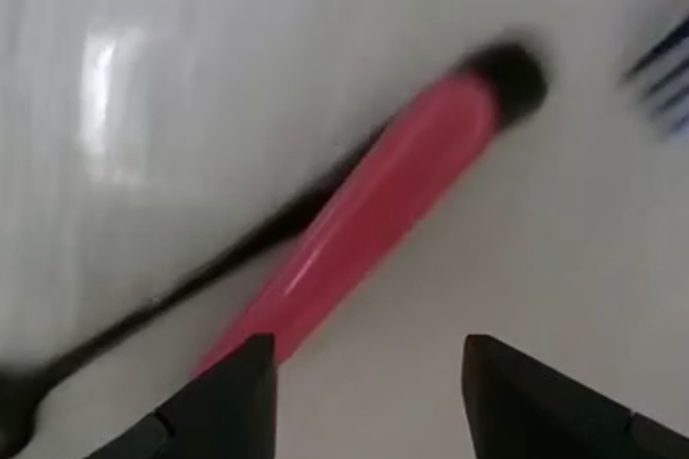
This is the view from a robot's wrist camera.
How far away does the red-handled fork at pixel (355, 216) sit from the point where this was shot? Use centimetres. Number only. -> 17.4
